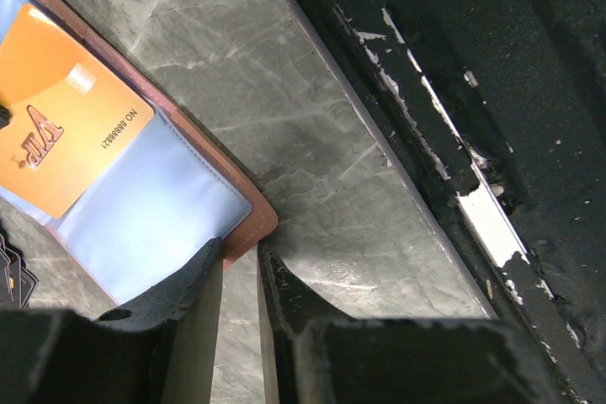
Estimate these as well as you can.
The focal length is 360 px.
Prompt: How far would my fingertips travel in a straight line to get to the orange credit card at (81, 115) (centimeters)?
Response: 8.2 centimetres.

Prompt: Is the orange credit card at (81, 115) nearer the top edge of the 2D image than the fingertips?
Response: Yes.

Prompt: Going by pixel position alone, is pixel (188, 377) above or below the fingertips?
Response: Below.

